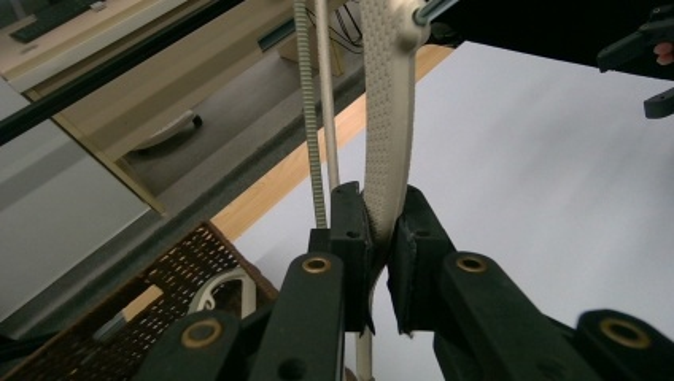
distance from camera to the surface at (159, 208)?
1.474m

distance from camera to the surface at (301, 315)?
0.058m

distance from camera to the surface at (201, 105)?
2.041m

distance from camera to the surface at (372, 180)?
0.091m

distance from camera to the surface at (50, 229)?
1.224m

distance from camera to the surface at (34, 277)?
1.246m

